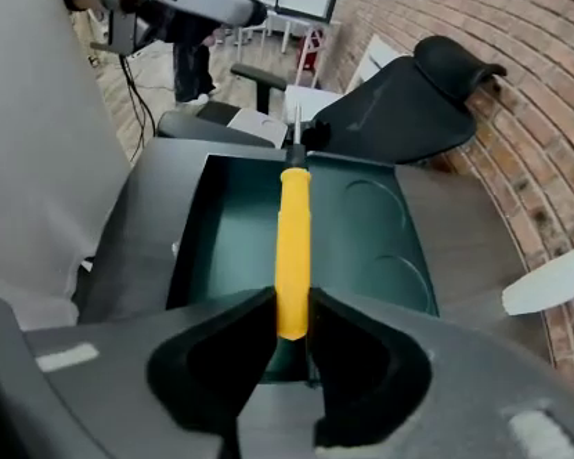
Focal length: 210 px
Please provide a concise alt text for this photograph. Gripper holding a yellow-handled tool above a dark green tray
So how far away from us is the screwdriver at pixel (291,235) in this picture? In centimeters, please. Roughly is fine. 12 cm
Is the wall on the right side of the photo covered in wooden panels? No, the wall on the right is brick.
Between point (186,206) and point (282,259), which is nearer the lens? point (282,259)
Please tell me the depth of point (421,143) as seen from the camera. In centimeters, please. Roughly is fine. 39 cm
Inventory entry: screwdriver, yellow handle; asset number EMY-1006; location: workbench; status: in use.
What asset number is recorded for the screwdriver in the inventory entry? EMY-1006
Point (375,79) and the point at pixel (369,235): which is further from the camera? point (375,79)
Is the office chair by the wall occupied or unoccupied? Unoccupied
